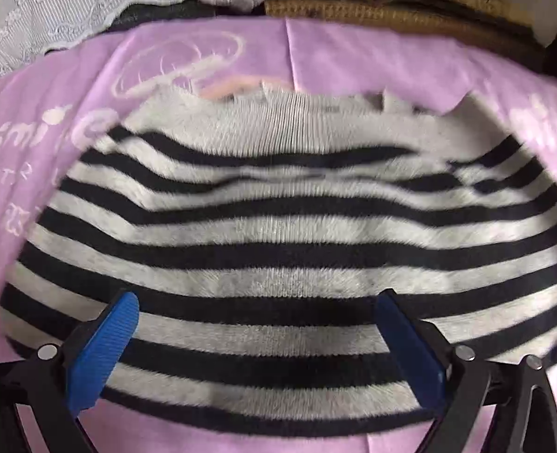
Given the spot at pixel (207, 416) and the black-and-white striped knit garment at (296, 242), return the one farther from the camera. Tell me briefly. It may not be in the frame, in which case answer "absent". The black-and-white striped knit garment at (296, 242) is the farther one.
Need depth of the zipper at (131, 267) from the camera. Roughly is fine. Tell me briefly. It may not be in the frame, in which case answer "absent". absent
